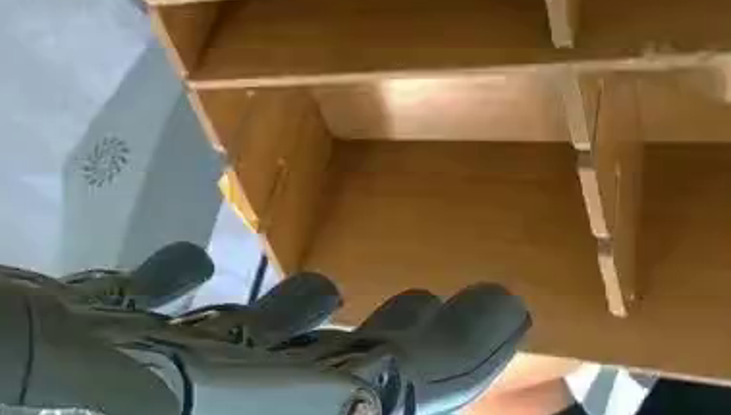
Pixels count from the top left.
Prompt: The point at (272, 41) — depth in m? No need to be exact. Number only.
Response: 0.21

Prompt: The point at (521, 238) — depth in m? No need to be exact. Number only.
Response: 0.24

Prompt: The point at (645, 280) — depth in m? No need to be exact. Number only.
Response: 0.23

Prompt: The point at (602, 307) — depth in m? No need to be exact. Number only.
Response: 0.23

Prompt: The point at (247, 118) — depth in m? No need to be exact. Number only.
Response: 0.24

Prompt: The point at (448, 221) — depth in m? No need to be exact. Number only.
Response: 0.25

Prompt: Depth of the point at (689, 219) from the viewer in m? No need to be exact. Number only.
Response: 0.23

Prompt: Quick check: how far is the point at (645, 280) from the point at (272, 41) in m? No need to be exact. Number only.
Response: 0.11

